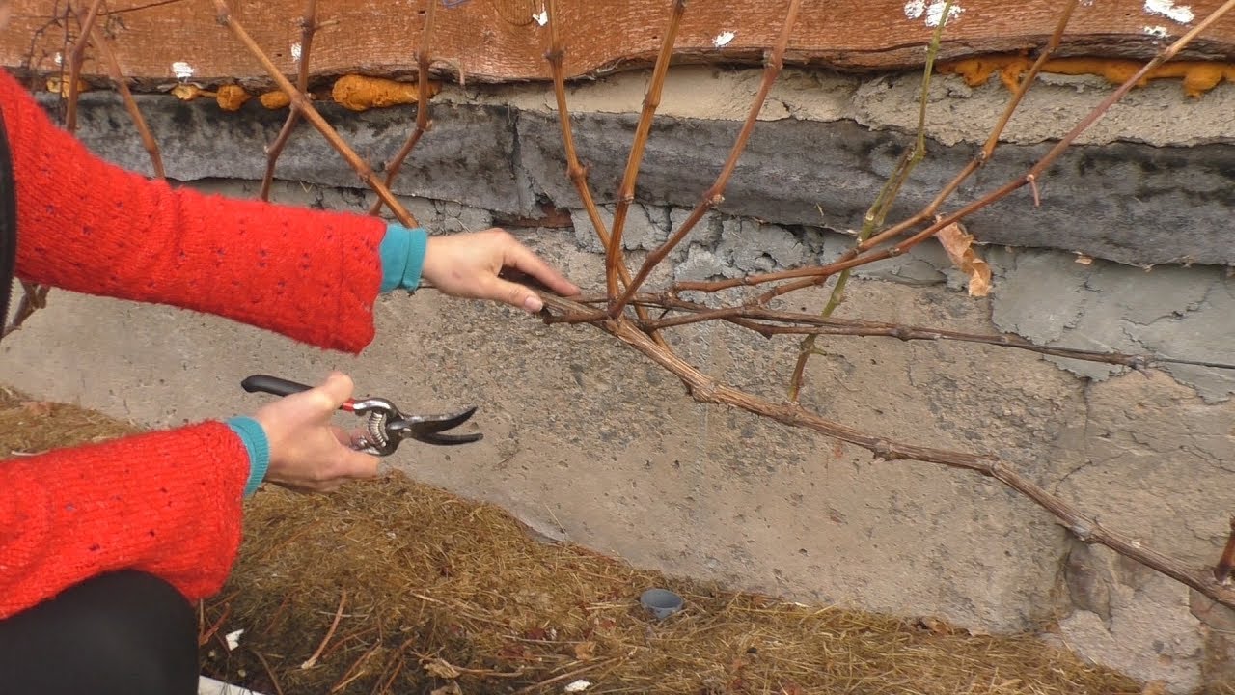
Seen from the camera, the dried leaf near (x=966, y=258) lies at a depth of 107.1 cm.
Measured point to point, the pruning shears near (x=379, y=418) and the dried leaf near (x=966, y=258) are 50.2 cm apart.
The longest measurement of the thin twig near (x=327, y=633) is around 8.8 cm.
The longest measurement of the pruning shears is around 19.9 cm.
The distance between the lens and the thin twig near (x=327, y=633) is 129.6 cm.
